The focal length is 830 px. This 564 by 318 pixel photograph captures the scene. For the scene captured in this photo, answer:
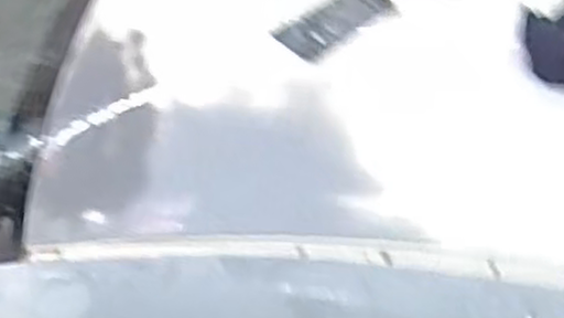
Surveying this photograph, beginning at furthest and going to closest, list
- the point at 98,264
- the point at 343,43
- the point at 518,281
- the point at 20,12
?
the point at 20,12, the point at 343,43, the point at 98,264, the point at 518,281

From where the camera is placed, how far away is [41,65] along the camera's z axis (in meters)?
0.95

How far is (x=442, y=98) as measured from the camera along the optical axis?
793 millimetres

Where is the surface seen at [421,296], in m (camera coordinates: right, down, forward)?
(0.113, 0.112, 0.678)

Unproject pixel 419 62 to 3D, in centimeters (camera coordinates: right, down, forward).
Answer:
(13.1, -9.2, 81.8)

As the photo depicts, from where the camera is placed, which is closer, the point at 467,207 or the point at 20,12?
the point at 467,207

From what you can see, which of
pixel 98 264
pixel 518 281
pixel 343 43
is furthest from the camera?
pixel 343 43

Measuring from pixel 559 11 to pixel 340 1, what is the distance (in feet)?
0.71

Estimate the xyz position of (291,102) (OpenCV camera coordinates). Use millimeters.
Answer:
(9, -55, 826)

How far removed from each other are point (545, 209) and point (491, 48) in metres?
0.19

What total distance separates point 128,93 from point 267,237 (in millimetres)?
251

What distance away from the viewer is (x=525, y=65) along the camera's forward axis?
2.661 ft

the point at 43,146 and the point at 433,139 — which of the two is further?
the point at 43,146

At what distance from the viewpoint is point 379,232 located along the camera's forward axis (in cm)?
71.5

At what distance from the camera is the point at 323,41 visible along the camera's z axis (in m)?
0.86

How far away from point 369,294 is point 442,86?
0.735ft

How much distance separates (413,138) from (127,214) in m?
0.27

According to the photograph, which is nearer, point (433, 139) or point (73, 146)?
point (433, 139)

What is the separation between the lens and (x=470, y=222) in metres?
0.71

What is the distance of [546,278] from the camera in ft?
2.21

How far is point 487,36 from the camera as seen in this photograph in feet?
2.72

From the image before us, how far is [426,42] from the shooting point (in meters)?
0.84

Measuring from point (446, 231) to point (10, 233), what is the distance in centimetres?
41.6
